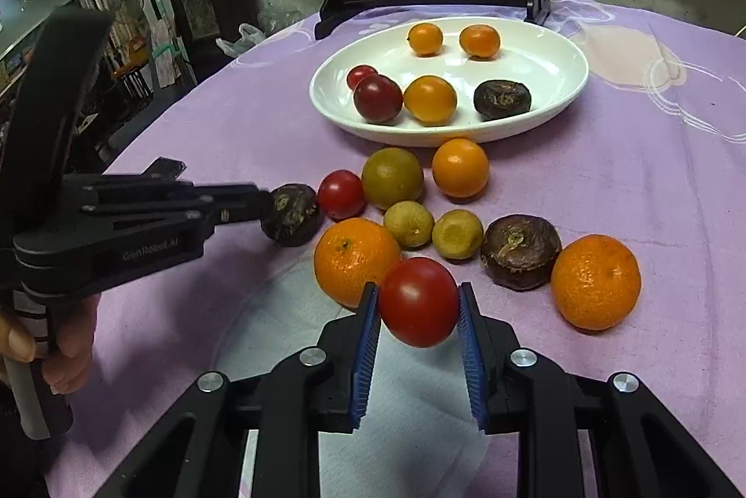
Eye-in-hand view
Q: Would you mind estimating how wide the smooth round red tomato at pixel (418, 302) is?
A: Roughly 2.7 centimetres
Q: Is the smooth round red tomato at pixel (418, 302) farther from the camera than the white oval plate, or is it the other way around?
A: The white oval plate
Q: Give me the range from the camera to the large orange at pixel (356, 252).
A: Roughly 15.6 centimetres
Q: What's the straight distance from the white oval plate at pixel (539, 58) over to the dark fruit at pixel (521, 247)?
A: Roughly 24.3 centimetres
